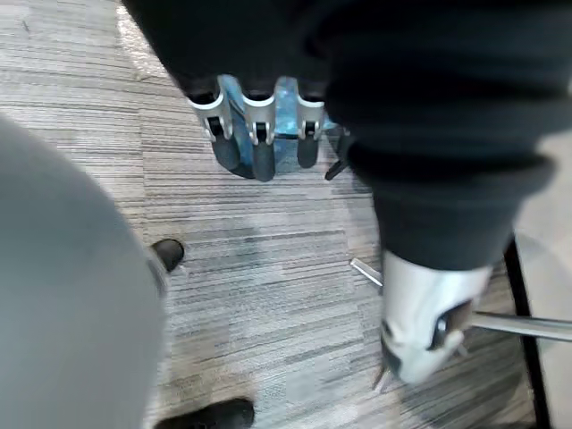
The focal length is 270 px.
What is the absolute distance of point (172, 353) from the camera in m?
0.513

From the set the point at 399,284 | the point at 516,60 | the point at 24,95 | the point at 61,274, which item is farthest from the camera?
the point at 24,95

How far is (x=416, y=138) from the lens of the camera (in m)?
0.045

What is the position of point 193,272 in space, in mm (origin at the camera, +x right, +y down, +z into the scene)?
(-207, 102, 554)

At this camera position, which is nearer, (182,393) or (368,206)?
(182,393)

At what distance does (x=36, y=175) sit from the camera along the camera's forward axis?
11.4 cm

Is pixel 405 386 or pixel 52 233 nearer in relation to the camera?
pixel 52 233

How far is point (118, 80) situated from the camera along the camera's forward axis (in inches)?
22.43

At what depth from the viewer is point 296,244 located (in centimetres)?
65.7

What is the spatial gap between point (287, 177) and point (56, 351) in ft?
1.989

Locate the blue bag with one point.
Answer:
[281,99]

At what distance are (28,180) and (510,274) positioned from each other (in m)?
1.162

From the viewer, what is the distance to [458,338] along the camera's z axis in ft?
0.288

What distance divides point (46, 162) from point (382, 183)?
0.151m

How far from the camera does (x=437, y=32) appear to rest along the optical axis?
39mm

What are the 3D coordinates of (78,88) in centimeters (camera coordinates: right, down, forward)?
(-43.2, -26.8, 53.8)

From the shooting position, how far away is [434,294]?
0.076 m

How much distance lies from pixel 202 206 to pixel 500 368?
3.217ft
